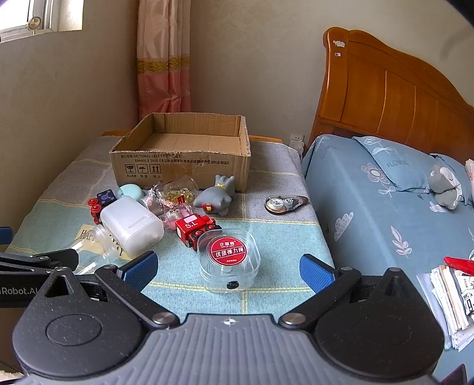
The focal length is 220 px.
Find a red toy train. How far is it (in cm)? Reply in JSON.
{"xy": [190, 227], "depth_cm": 29.8}
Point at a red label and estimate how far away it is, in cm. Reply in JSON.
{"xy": [226, 250], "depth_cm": 26.0}
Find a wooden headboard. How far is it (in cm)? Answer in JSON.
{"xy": [377, 90], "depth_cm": 87.5}
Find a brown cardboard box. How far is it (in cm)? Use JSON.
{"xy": [180, 141], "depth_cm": 53.3}
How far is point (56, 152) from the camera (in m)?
0.454
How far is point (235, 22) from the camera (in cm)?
86.2
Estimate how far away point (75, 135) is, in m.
0.532
